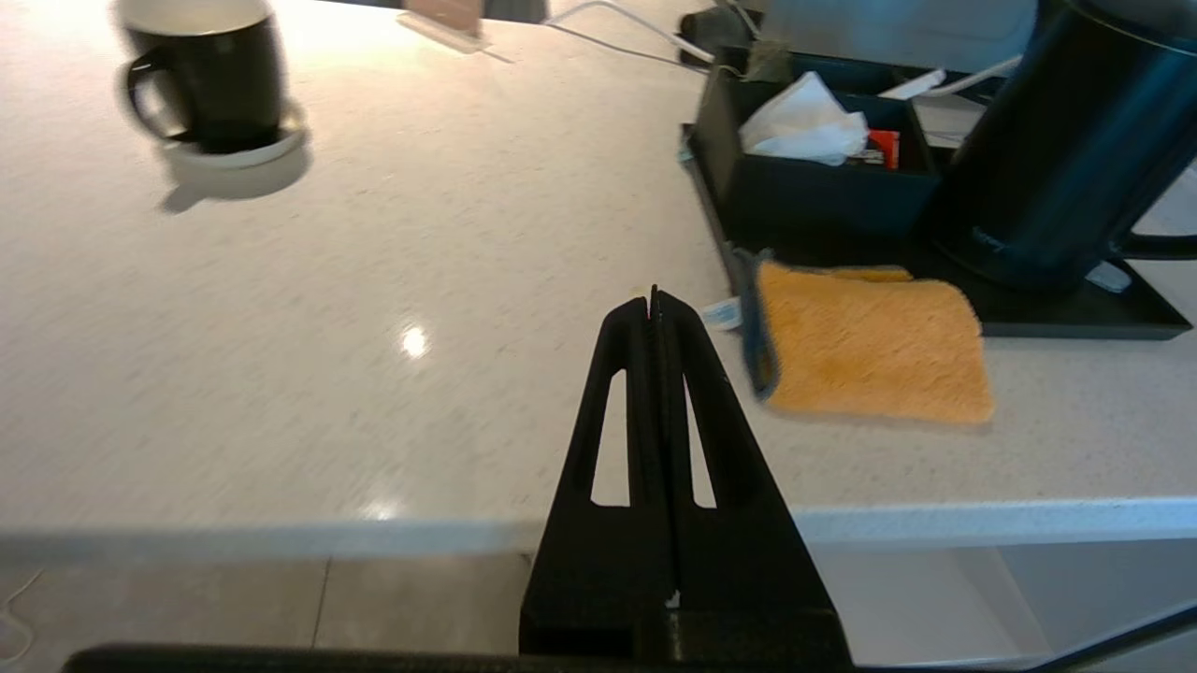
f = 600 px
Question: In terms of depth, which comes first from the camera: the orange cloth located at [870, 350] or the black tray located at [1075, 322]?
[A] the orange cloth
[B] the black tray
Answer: [A] the orange cloth

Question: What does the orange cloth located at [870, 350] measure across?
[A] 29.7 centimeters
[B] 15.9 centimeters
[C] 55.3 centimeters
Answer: [B] 15.9 centimeters

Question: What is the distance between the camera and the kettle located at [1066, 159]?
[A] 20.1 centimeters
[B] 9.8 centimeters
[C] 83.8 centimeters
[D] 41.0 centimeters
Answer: [D] 41.0 centimeters

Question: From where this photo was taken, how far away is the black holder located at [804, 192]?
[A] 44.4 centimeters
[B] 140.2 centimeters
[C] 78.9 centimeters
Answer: [A] 44.4 centimeters

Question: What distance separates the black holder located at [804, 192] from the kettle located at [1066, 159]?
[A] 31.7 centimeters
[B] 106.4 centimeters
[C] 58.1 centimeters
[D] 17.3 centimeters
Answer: [D] 17.3 centimeters

